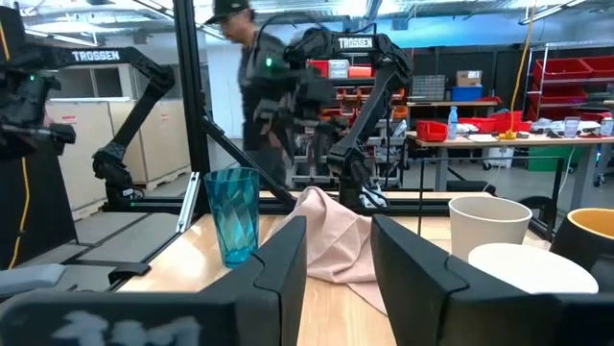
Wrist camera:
Along the camera's viewing axis, the person @ (254, 58) is 0.56 m out.
From the viewpoint of this photo, the spot at (539, 61) is 3.57 m away.
Measured from the camera, the spot at (423, 240) is 0.08 m away.
From the person @ (254, 58) to the spot at (85, 248) it is 2.60 m.
The depth of the spot at (161, 160) exceeds that of the spot at (400, 202) by 2.96 m.
The range from the camera to the spot at (85, 248) is 2.41 m.
The spot at (161, 160) and the spot at (379, 146) sit about 2.72 m from each other.
From the viewpoint of this photo, the spot at (162, 279) is 0.49 m away.
